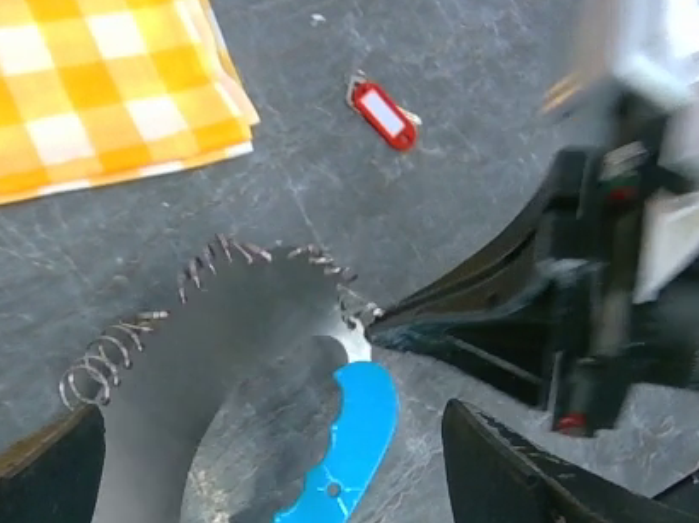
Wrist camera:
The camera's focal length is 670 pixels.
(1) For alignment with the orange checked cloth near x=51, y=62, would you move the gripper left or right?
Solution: left
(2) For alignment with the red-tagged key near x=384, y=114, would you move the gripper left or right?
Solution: right
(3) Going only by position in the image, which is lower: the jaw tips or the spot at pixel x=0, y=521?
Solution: the spot at pixel x=0, y=521
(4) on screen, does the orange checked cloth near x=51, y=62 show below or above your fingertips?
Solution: above
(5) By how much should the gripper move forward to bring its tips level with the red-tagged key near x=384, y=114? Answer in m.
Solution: 0.280 m
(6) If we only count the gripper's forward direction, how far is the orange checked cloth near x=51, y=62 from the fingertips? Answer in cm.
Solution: 23.4 cm
